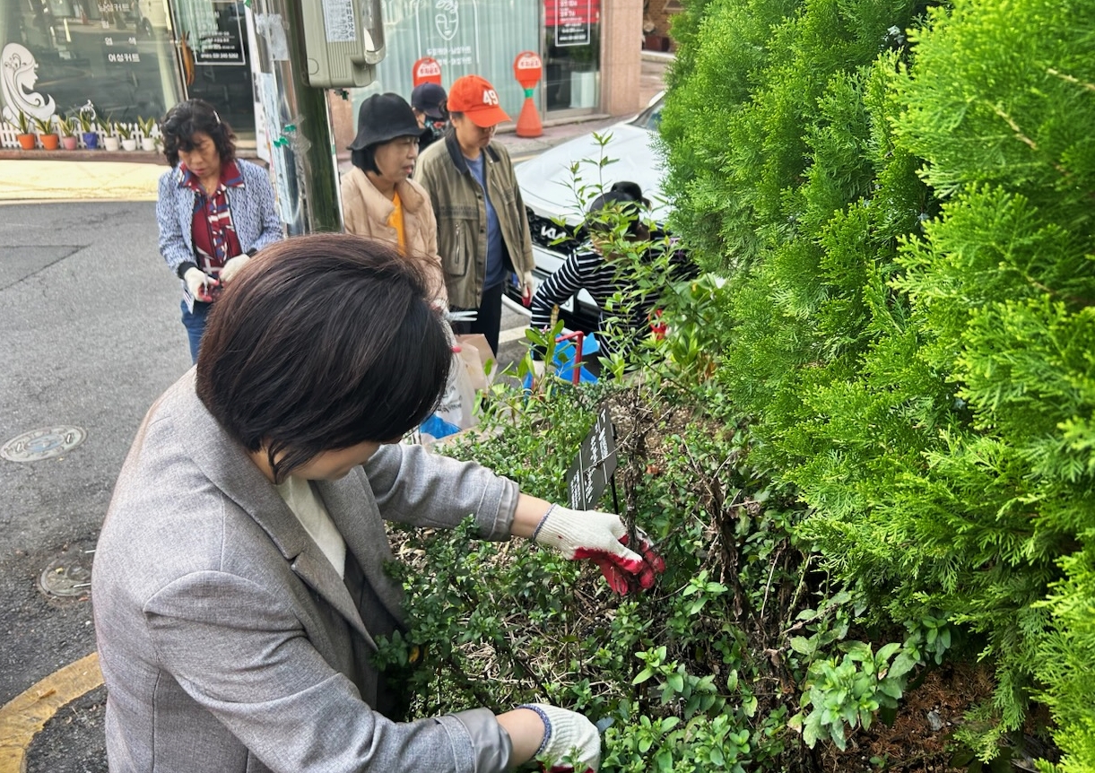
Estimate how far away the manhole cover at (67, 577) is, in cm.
390.0
